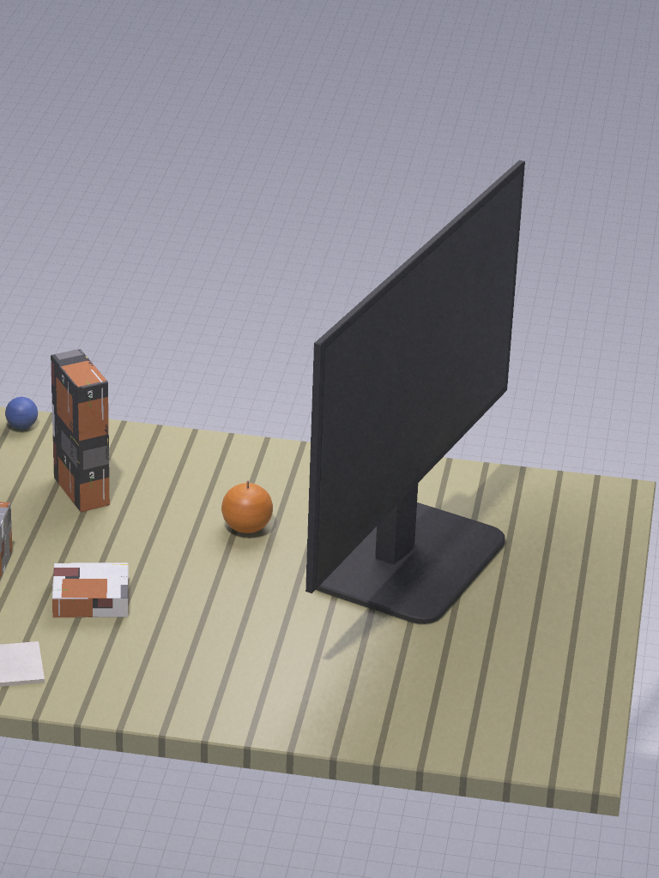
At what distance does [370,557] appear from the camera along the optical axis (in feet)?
10.343

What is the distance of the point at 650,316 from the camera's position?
5.160 metres

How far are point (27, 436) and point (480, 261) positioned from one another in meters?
0.660

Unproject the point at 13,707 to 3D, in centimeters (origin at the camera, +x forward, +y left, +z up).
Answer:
(290.1, 34.5, -29.4)

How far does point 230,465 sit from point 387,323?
0.507 m

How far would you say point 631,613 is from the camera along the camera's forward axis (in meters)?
3.090

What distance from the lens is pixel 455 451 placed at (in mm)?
4717

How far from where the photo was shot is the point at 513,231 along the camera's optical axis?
316.2 cm

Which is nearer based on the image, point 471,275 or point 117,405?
point 471,275

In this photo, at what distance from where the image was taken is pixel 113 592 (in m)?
3.044

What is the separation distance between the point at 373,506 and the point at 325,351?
29.9cm

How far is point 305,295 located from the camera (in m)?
5.189

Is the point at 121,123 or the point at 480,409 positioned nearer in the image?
the point at 480,409

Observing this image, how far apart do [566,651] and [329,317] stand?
216.3cm

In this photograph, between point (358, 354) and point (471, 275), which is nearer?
point (358, 354)

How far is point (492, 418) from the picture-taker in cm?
481.6

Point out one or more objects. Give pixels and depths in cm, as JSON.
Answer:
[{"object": "ball", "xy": [21, 412], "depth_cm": 336.5}, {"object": "box", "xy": [90, 590], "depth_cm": 304.7}]

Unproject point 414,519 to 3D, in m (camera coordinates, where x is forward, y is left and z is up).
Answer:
(3.159, -0.100, -0.095)
